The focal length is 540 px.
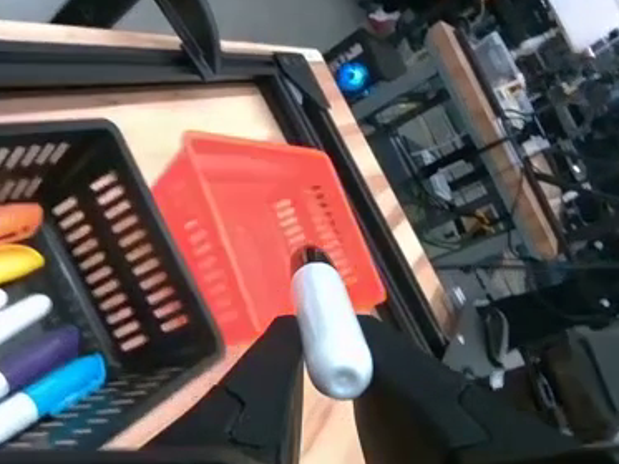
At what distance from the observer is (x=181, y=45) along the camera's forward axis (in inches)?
14.19

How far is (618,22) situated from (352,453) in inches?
89.29

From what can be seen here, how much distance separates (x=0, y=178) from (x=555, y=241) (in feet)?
5.54

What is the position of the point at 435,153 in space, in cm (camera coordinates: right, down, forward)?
(66.3, -41.5, 290.3)

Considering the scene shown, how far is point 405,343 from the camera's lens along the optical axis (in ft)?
0.30

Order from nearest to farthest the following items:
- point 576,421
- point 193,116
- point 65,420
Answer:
point 65,420
point 193,116
point 576,421

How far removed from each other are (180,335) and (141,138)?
0.477 ft

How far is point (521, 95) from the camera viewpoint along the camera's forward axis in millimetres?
1849

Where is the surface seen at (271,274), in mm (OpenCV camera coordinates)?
(-27, 29, 368)

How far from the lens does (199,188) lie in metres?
0.26

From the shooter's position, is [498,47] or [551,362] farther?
[498,47]

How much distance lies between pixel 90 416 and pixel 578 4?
2410mm

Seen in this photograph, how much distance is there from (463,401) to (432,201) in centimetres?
273.2

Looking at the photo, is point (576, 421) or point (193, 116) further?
point (576, 421)

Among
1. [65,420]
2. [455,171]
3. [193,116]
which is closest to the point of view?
[65,420]

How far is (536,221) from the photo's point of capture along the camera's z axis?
1.62 m

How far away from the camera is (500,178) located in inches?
63.55

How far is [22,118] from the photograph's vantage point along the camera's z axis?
0.25m

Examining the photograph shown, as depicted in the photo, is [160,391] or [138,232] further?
[138,232]

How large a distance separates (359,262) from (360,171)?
0.23m

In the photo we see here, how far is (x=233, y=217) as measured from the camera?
14.07 inches

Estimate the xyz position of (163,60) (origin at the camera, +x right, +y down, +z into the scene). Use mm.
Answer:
(-94, -110, 344)

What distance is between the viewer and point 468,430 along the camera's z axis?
0.06 m
